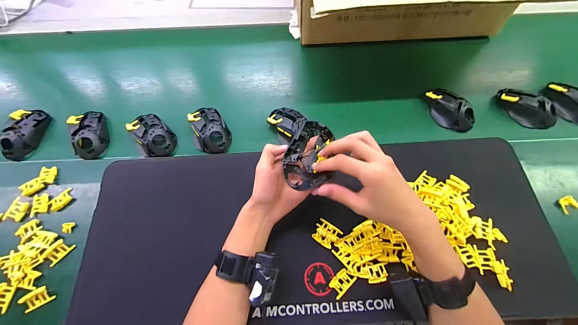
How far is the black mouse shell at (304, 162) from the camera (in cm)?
38.1
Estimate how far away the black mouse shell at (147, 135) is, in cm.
51.1
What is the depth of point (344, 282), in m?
0.388
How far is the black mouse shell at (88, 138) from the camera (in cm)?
52.0
